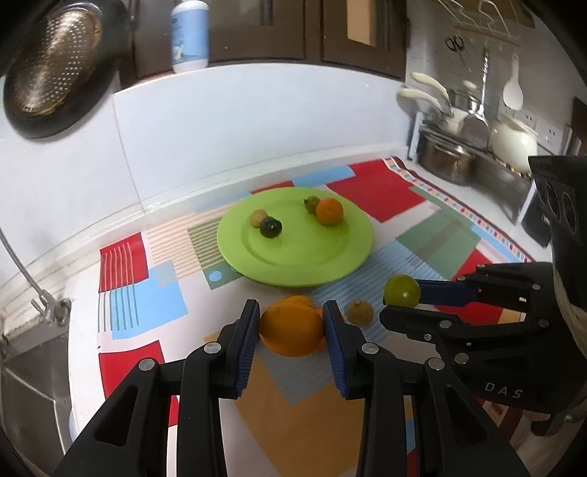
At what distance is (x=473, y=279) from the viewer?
12.2 centimetres

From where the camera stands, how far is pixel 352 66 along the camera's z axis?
407 mm

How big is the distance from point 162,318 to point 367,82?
1.917 ft

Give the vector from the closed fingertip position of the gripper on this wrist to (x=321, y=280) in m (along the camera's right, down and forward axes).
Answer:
(0.033, -0.001, 0.111)

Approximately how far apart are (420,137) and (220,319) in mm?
689

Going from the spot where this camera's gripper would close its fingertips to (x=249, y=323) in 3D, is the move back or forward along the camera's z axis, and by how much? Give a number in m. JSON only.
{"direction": "back", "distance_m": 0.031}

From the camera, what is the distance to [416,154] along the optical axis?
1.898 ft

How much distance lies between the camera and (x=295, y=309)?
113mm

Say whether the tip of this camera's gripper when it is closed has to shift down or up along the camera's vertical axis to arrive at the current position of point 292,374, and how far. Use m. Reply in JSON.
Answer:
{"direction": "down", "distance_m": 0.080}

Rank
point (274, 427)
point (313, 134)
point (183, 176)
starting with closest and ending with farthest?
point (274, 427)
point (183, 176)
point (313, 134)

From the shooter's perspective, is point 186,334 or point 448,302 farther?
point 186,334

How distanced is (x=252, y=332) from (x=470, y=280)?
0.150 m

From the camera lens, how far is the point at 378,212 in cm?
37.4

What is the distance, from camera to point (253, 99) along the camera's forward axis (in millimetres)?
309

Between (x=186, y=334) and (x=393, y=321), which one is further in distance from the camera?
(x=186, y=334)

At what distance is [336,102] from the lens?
1.279ft

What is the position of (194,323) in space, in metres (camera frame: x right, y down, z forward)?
(-0.105, 0.081, 0.221)

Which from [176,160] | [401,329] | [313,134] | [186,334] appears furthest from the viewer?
[313,134]

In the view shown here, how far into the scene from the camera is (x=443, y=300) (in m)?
0.132

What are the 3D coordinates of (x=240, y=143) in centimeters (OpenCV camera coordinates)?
(-8.6, -18.0, 34.8)

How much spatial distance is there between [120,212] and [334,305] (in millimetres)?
362

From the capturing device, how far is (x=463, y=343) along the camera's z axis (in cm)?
8.0

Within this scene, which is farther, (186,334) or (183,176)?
(183,176)

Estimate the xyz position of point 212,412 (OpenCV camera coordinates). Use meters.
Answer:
(-0.023, 0.047, 0.049)

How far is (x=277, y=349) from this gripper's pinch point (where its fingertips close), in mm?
29

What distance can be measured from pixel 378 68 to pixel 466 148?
1.065ft

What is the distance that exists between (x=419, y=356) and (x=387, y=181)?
1.311 feet
